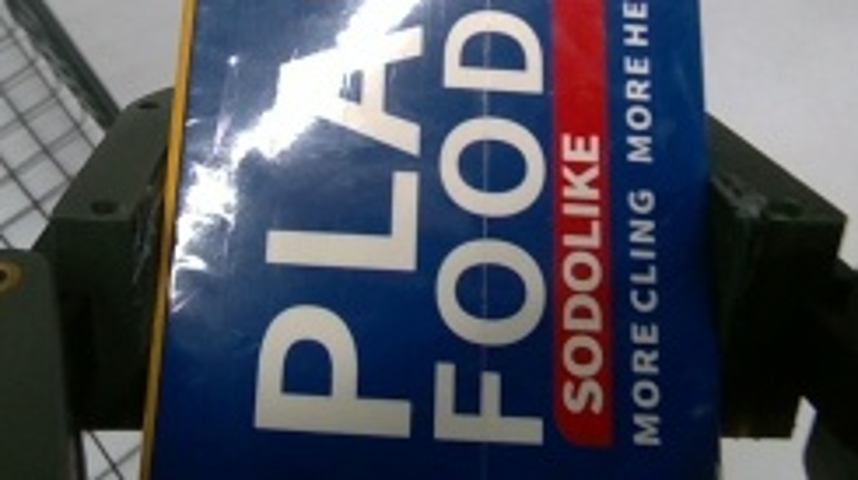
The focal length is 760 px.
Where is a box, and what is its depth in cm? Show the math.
Pixel: (436, 373)
Opposite edges: (180, 129), (702, 129)
Size in the image = 702 - 180 = 522 px
Real size ≈ 5.1 cm
Distance from the camera = focal length × real size / size in the image = 760 × 5.1 / 522 = 7.4 cm
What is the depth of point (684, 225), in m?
0.072
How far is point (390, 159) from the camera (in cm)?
7.3
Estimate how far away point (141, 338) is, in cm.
7.1
